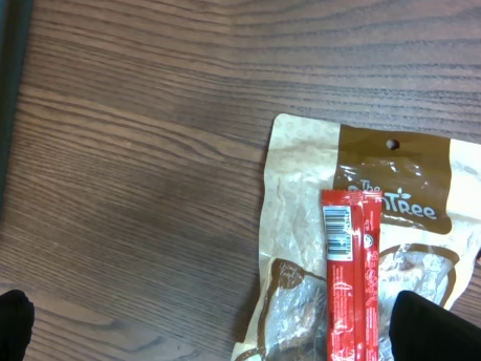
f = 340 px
Fingertips to the tan pouch at [445, 178], what's the distance? A rough figure will do. Reply in plain English.
Answer: Distance from the fingertips to the tan pouch at [445, 178]: 194 mm.
gripper has to go left to reach the red stick pack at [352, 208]?
Answer: No
What distance along the pointing axis separates the jaws from the red stick pack? A rough figure will do. Use a full sentence.
Answer: The forward offset of the red stick pack from the gripper's fingertips along the approach axis is 107 mm.
